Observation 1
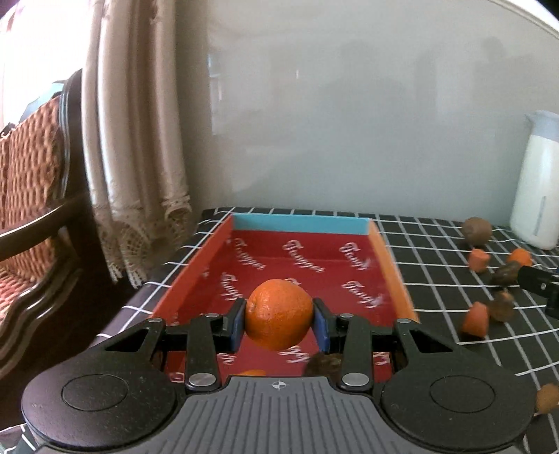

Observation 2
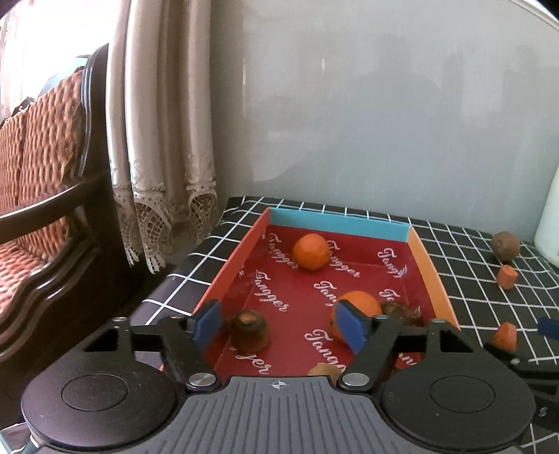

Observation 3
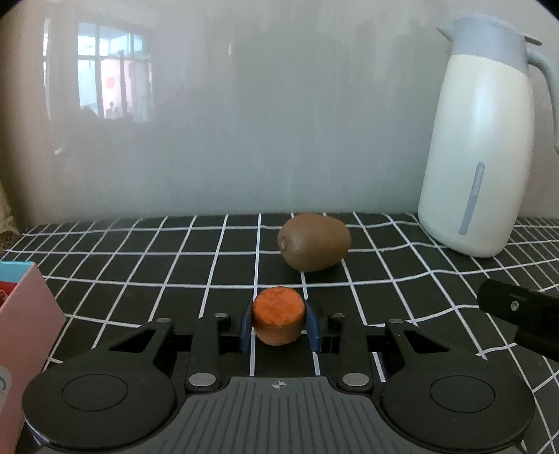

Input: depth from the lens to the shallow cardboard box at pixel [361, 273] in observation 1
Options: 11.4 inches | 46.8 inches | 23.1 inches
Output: 11.4 inches
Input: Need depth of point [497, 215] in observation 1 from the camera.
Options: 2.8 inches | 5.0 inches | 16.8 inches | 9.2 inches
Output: 16.8 inches
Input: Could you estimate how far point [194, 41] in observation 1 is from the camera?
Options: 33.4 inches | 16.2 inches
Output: 16.2 inches
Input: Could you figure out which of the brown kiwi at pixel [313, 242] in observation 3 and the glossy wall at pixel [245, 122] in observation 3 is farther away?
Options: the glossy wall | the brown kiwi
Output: the glossy wall
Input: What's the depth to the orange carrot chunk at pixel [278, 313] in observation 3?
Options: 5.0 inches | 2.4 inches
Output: 5.0 inches
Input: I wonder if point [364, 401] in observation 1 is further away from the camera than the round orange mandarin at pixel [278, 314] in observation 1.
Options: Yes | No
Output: No
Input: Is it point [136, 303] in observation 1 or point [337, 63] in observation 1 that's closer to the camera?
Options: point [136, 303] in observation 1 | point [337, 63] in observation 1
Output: point [136, 303] in observation 1
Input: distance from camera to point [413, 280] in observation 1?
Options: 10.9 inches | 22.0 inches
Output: 10.9 inches
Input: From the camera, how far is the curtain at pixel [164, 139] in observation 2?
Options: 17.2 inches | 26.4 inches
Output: 17.2 inches
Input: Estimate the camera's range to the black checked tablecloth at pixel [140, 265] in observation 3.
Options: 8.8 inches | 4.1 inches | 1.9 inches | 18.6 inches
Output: 8.8 inches
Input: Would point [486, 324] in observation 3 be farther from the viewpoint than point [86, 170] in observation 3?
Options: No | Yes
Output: No
